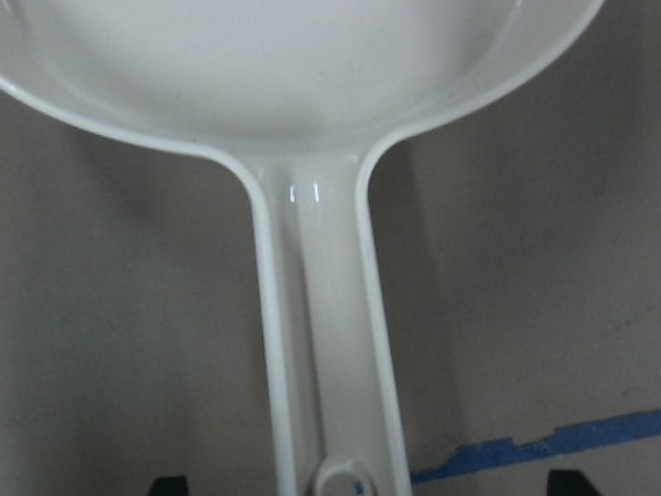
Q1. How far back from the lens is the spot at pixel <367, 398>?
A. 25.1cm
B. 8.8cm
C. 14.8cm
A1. C

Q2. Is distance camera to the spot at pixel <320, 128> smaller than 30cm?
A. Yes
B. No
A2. A

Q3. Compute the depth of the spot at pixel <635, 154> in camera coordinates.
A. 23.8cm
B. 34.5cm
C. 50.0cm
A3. A

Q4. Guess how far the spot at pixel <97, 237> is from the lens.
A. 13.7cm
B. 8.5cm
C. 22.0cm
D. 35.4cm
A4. C

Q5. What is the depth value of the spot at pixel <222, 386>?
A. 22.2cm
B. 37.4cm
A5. A

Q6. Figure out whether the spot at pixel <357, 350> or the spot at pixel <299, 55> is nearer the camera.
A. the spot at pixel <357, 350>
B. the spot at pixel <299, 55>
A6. A

